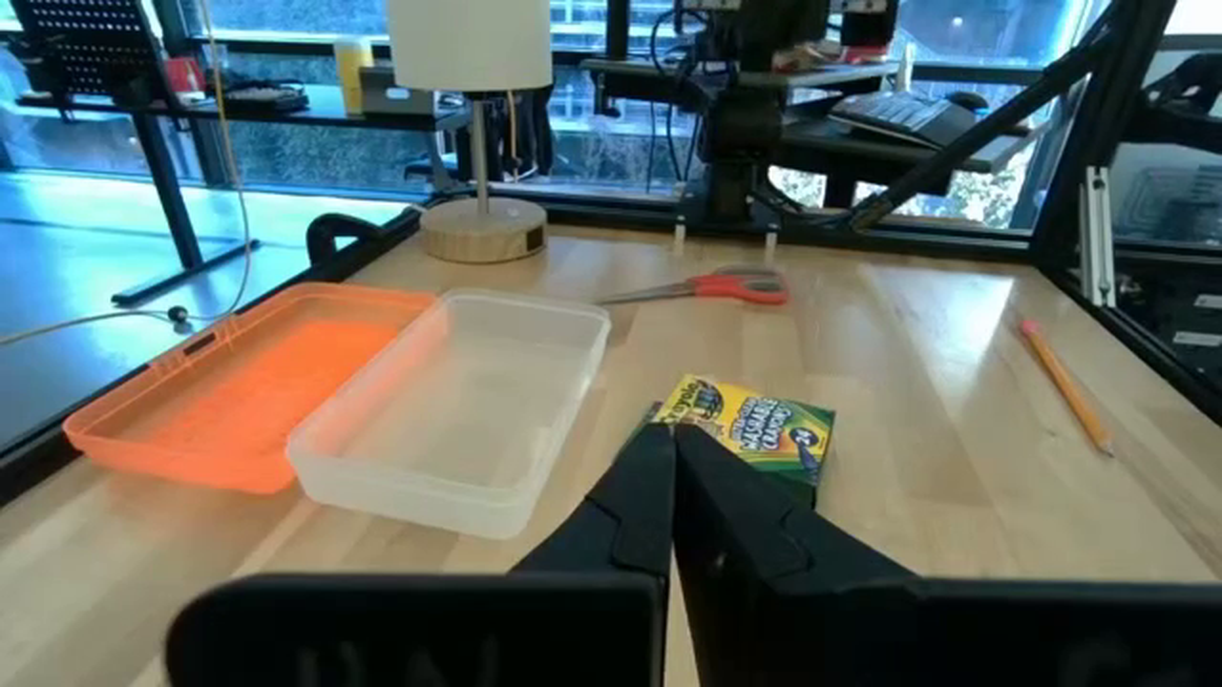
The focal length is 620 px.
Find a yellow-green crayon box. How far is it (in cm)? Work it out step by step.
Position in the image: (774, 430)
Opposite edges: (654, 414), (826, 459)
Size in pixels = √((826 − 654)² + (459 − 414)²) = 178 px
Physical size ≈ 9.9 cm
Depth = focal length × physical size ÷ size in pixels = 620 × 9.9 ÷ 178 = 34.5 cm
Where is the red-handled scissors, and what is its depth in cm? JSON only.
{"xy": [753, 285], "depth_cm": 60.1}
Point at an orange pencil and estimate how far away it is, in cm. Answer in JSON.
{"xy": [1072, 392], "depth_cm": 44.8}
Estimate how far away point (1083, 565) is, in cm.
31.1
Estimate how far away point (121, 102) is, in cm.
207.6
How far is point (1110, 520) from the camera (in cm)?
34.1
